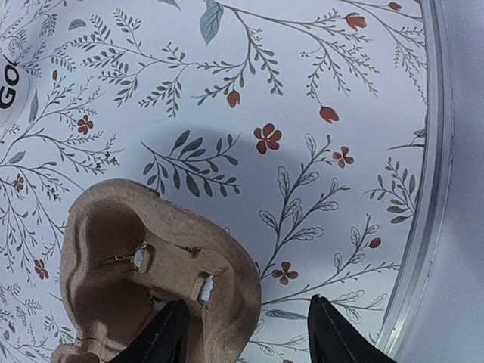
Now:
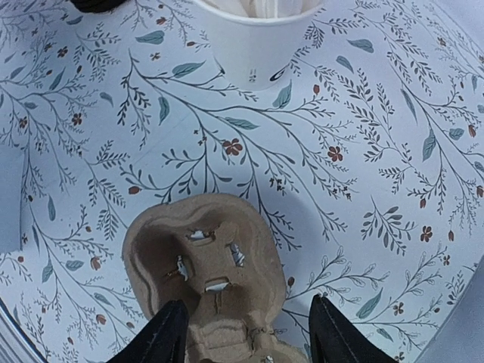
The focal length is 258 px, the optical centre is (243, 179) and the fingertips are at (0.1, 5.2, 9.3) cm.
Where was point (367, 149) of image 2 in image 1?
[116, 91]
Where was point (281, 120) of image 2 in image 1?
[37, 131]
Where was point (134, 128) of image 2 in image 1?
out of view
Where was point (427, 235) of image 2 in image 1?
[271, 139]
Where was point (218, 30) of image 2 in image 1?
out of view
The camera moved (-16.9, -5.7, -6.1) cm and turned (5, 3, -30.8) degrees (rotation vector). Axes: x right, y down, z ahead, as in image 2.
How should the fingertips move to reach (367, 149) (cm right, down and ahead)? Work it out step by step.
In image 1: (116, 91)
Lens distortion: too large to triangulate
Estimated depth ~ 21.8 cm
Right of the camera ~ 11.4 cm
Down from the camera ~ -2.8 cm
From the fingertips = (right, down, depth) - fingertips = (11.4, -2.8, 21.8) - (0.1, 5.2, 9.3) = (11.3, -8.0, 12.5) cm
Would the fingertips close on that exact spot? no
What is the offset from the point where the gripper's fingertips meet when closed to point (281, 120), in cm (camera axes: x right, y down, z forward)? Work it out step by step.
In image 1: (37, 131)
Lens distortion: too large to triangulate
Estimated depth ~ 22.0 cm
Right of the camera ~ 3.4 cm
Down from the camera ~ -5.1 cm
From the fingertips = (right, down, depth) - fingertips = (3.4, -5.1, 22.0) - (0.1, 5.2, 9.3) = (3.3, -10.3, 12.7) cm
Would the fingertips close on that exact spot? no
